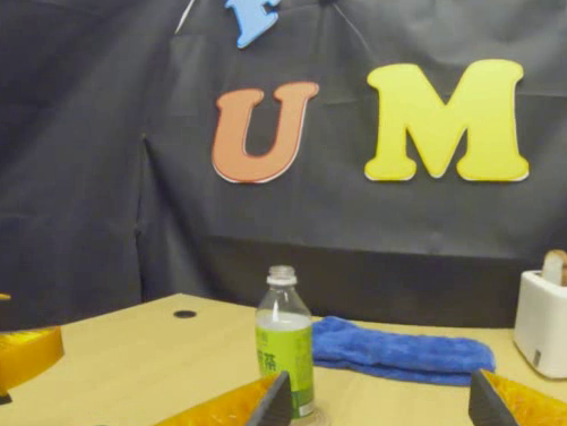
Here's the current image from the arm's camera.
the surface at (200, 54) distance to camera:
115.2 cm
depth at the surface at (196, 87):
111.7 cm
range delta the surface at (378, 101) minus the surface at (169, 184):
-29.9 cm
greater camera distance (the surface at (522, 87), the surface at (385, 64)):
the surface at (385, 64)
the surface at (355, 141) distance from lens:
80.7 cm
